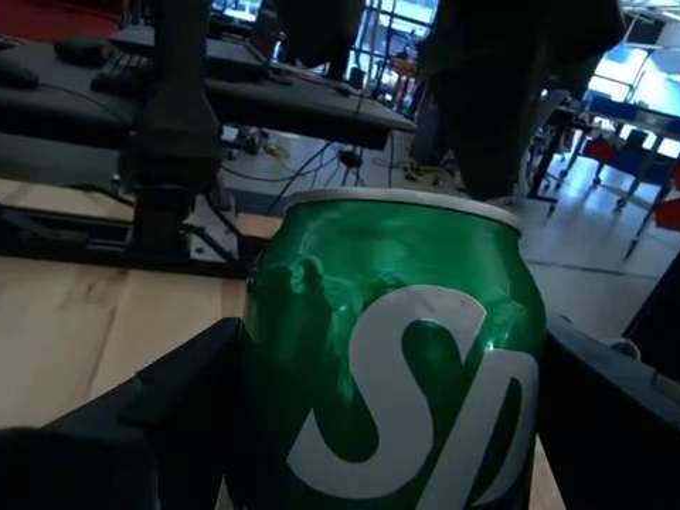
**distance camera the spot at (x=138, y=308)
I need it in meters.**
0.413 meters.

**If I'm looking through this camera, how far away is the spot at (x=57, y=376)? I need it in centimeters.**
32.3 centimeters.

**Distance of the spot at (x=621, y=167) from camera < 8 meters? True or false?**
True.

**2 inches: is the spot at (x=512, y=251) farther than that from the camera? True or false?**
True.

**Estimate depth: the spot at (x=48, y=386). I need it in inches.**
12.4 inches.

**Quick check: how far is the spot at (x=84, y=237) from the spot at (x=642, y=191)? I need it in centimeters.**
506.1 centimeters.

